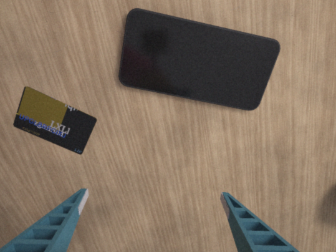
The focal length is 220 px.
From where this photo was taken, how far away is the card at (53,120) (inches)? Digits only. 10
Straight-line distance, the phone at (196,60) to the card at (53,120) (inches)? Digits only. 7
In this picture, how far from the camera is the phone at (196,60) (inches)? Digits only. 9
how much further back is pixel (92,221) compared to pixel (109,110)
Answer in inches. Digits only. 2
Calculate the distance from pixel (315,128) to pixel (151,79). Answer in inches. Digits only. 8
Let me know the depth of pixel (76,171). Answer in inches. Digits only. 11
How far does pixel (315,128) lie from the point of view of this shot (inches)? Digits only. 11
